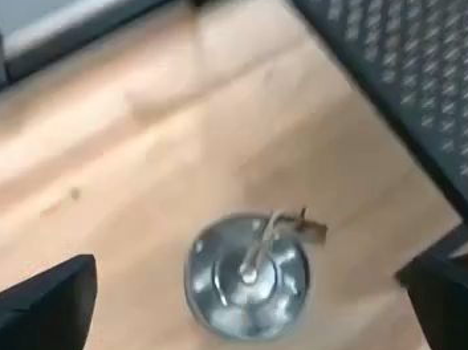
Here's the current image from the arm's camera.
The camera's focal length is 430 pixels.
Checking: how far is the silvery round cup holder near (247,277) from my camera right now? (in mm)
306 millimetres
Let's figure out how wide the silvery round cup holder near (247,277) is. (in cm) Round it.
9 centimetres
